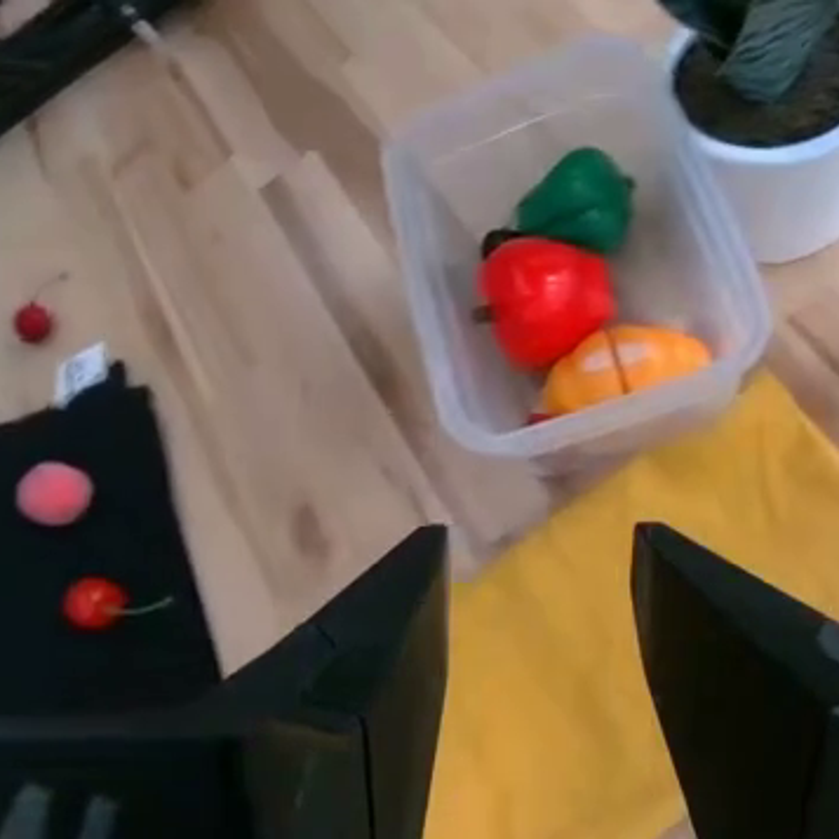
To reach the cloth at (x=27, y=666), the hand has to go left.
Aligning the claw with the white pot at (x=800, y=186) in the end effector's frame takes 11.7 cm to the right and 3.8 cm up.
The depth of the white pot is 30.4 cm.
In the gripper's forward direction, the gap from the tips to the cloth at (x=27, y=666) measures 21.9 cm.
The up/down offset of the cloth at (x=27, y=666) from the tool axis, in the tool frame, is 19.3 cm down.
